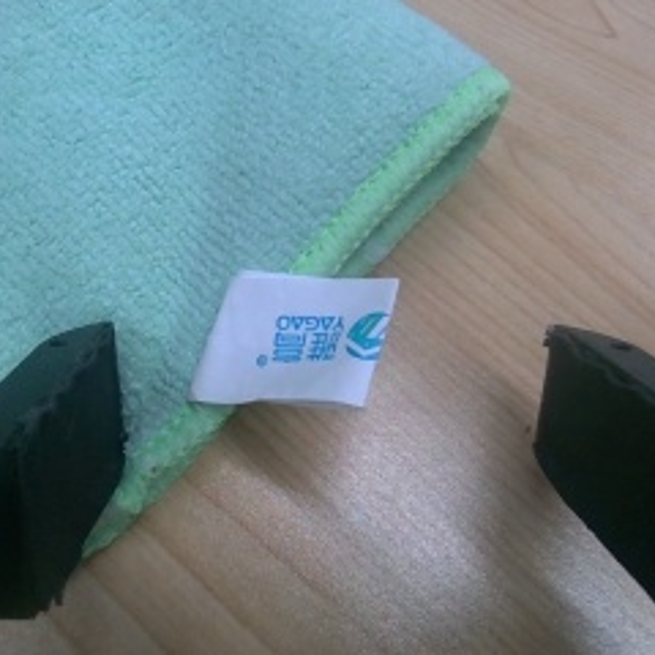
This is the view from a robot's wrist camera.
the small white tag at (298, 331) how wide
Around 0.024 m across.

